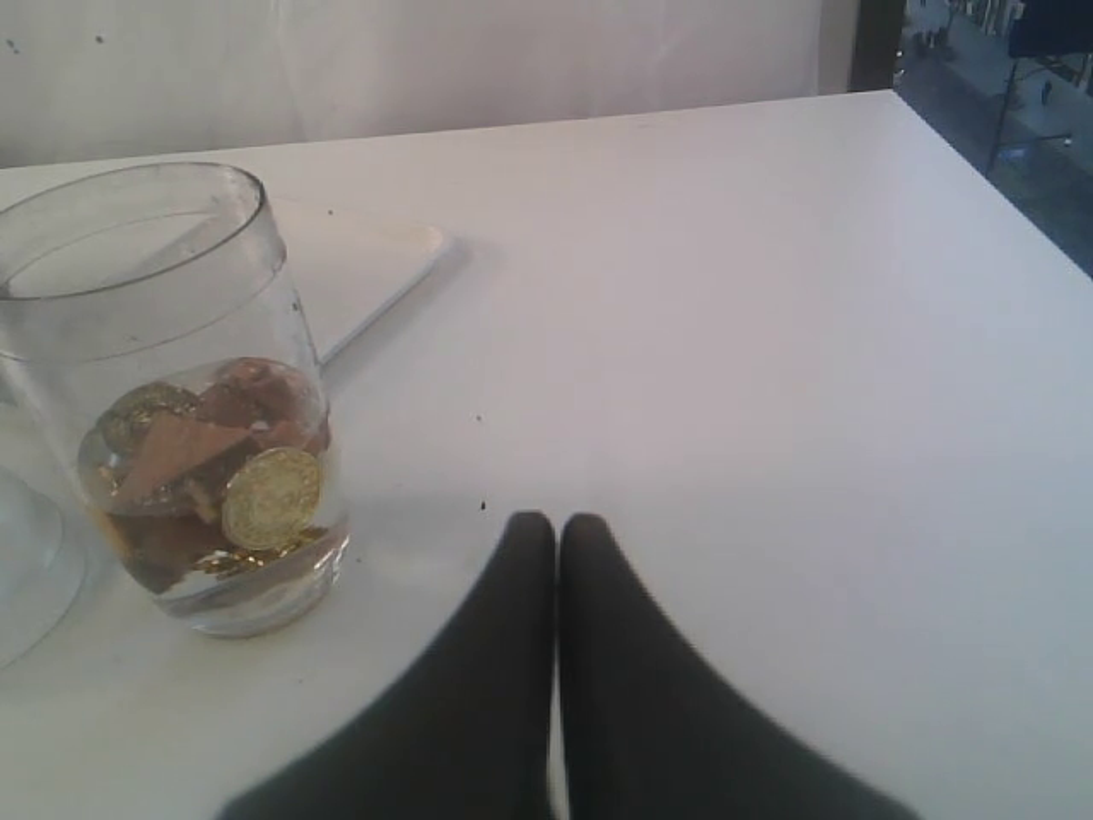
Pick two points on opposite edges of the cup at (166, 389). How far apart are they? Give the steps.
True span ~ 15.8 cm
Endpoints: (104, 175), (238, 634)
Span in the image = sqrt((238 - 104)**2 + (634 - 175)**2) = 478 px
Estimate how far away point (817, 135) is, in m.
0.632
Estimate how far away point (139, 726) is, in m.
0.280
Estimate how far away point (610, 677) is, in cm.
7.7
